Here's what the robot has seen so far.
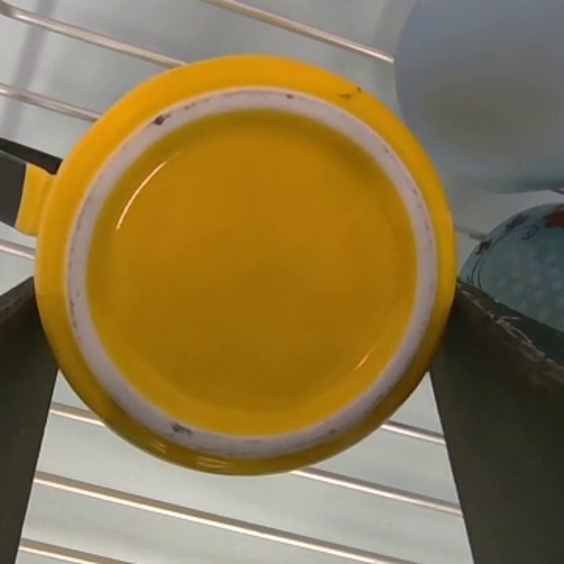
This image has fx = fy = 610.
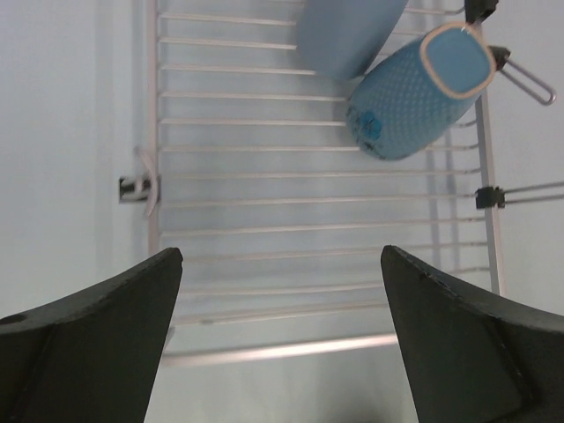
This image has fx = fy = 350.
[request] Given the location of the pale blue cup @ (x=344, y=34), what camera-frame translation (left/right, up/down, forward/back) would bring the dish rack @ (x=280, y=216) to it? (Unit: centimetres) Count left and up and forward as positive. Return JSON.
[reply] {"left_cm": -5.0, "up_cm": 13.9, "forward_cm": -8.5}
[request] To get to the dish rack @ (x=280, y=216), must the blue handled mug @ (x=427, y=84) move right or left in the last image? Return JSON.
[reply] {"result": "left"}
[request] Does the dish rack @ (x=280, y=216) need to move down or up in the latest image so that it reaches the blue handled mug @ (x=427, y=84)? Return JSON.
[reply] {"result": "up"}
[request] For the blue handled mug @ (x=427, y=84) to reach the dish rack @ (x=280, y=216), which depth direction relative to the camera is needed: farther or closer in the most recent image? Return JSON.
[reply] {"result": "farther"}
